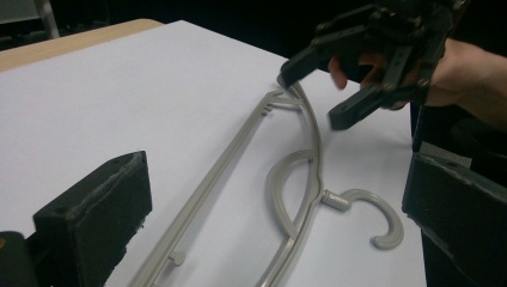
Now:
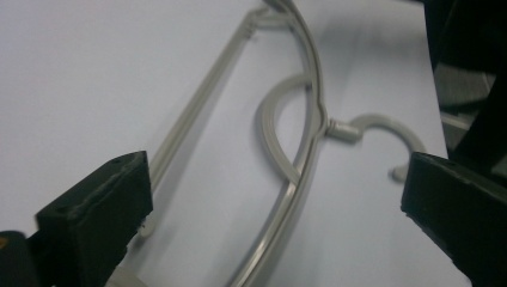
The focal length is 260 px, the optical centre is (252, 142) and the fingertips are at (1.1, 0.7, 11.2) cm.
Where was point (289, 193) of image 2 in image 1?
[288, 246]
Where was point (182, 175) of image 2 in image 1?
[205, 221]
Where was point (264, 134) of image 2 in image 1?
[272, 194]
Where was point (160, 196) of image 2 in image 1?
[187, 236]
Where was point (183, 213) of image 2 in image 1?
[203, 251]
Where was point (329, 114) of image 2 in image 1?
[325, 185]
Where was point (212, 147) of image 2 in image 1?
[230, 201]
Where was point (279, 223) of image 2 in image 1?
[278, 269]
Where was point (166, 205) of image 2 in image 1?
[191, 243]
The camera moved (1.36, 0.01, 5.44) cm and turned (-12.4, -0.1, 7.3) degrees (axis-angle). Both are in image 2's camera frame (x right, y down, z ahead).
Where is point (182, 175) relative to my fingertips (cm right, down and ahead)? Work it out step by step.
Same point in image 1: (205, 221)
Lens distortion: small
With the camera's turn undone = (205, 221) rotated by (12.4, 0.1, -7.3) degrees = (214, 168)
Disparity in x = 214 - 182 = 32 px
Pixels from centre = 214 - 252 = -38 px
Depth = (focal length * move right - pixels from centre * move ahead) / disparity = (260 * 1.36 - (-38) * 5.44) / 32 = (353.6 - (-206.72)) / 32 = 560.32 / 32 = 17.5 cm
Right of the camera = (x - centre x) * depth / focal length = (182 - 252) * 17.5 / 260 = -4.7 cm
Down from the camera = (y - centre y) * depth / focal length = (175 - 142) * 17.5 / 260 = 2.2 cm
Offset = (right, down, depth) - fingertips = (-4.7, 2.2, 17.5) - (1.1, 0.7, 11.2) = (-5.8, 1.5, 6.3) cm
Between the fingers? no
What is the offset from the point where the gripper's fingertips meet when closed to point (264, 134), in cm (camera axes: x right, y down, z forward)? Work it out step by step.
Same point in image 1: (272, 194)
Lens distortion: small
With the camera's turn undone = (272, 194) rotated by (12.4, 0.1, -7.3) degrees = (275, 134)
Disparity in x = 275 - 264 = 11 px
Pixels from centre = 275 - 252 = 23 px
Depth = (focal length * move right - pixels from centre * move ahead) / disparity = (260 * 1.36 - 23 * 5.44) / 11 = (353.6 - 125.12) / 11 = 228.48 / 11 = 20.8 cm
Right of the camera = (x - centre x) * depth / focal length = (264 - 252) * 20.8 / 260 = 1.0 cm
Down from the camera = (y - centre y) * depth / focal length = (134 - 142) * 20.8 / 260 = -0.6 cm
Offset = (right, down, depth) - fingertips = (1.0, -0.6, 20.8) - (1.1, 0.7, 11.2) = (-0.1, -1.3, 9.6) cm
Between the fingers? no
